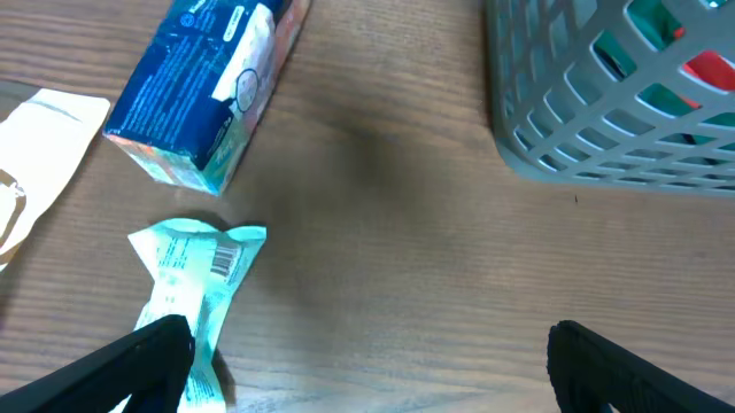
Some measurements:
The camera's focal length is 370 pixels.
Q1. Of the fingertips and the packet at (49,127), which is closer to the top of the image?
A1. the packet at (49,127)

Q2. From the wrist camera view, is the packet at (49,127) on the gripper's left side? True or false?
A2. true

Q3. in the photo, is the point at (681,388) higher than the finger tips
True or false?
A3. false

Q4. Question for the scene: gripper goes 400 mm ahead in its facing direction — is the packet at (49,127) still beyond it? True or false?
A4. false

